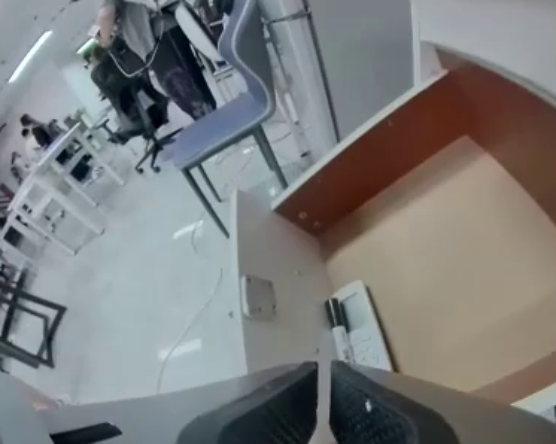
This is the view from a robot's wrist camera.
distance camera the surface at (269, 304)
Looking through the camera, the surface at (269, 304) is about 194mm away.
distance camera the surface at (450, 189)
Looking through the camera, the surface at (450, 189) is about 223mm away.
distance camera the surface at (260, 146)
Looking through the camera, the surface at (260, 146) is about 882mm away.
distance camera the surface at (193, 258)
Looking through the camera, the surface at (193, 258) is about 1083mm away.
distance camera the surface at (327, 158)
Looking through the camera, the surface at (327, 158) is about 263mm away.
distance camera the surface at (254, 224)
Looking through the camera, the surface at (254, 224) is about 261mm away.
